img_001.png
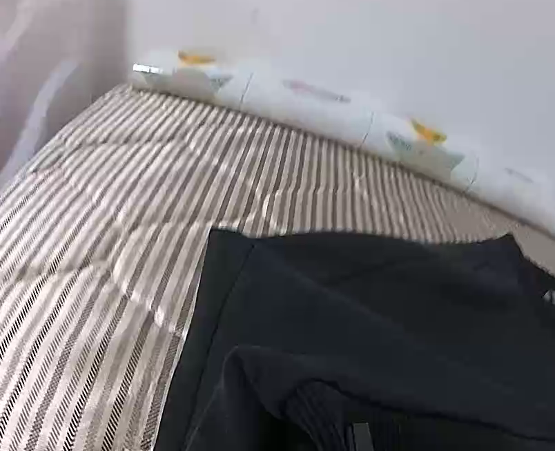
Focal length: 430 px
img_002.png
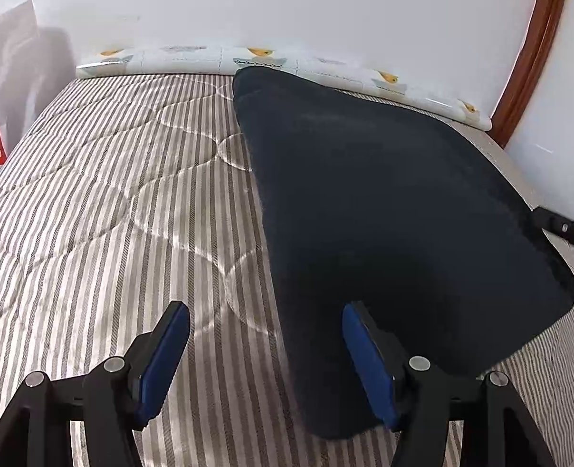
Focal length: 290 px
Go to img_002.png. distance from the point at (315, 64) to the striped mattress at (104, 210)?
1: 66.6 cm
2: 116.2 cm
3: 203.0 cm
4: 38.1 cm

4: 38.1 cm

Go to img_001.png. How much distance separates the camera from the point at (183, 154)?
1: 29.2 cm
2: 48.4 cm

1: 29.2 cm

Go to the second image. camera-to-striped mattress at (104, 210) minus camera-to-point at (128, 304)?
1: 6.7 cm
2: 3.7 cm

2: 3.7 cm

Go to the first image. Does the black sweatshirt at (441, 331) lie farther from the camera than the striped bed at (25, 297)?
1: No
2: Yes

2: Yes

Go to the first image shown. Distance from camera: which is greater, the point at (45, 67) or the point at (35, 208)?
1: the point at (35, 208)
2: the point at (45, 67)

2: the point at (45, 67)

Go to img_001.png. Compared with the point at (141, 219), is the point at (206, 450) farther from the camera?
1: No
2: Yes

1: No

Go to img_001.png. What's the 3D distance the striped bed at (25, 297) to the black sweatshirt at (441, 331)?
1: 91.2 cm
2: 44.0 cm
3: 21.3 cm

3: 21.3 cm

